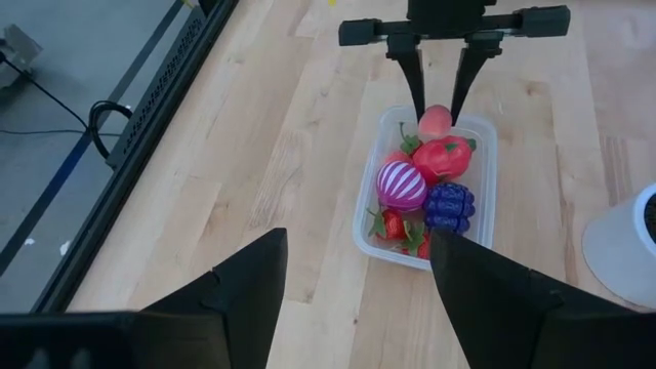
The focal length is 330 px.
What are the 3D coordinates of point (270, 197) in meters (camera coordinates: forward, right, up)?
(0.389, -0.071, -0.011)

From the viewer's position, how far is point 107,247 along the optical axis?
1.235ft

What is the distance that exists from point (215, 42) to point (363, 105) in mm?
270

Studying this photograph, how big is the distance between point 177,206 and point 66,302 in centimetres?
14.7

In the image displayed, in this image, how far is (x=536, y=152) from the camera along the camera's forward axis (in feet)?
1.254

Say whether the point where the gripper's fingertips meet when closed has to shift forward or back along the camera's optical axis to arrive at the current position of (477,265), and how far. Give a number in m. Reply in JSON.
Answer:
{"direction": "back", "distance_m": 0.032}

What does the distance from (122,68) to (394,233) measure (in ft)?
6.734

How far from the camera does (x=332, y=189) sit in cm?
38.6

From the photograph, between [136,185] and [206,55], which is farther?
[206,55]

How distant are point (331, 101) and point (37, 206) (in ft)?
5.319

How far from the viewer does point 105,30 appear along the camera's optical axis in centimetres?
200.6

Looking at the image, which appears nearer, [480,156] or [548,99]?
[480,156]

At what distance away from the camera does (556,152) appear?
14.95 inches

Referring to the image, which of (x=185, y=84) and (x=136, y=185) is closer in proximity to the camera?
(x=136, y=185)

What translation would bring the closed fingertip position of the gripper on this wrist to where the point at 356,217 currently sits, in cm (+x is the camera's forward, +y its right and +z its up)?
(20.0, 1.4, -0.8)

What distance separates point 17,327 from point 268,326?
0.057 m

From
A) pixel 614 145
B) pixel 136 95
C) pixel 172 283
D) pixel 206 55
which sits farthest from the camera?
pixel 136 95

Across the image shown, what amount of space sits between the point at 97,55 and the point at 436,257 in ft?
7.829

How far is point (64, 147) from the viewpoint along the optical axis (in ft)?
5.153

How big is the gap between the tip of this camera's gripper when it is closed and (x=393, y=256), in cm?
19.5

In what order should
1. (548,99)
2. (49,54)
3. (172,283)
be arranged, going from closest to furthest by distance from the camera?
(172,283)
(548,99)
(49,54)

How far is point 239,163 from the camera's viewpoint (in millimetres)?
414

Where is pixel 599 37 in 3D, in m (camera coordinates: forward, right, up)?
(0.458, 0.375, 0.211)

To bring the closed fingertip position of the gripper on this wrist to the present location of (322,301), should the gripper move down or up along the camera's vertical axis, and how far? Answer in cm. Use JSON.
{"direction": "down", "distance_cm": 9.4}

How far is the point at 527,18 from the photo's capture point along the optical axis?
0.844 ft

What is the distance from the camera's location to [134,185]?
411 mm

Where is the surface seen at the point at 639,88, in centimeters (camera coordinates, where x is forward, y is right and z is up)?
(41.1, 38.6, 12.5)
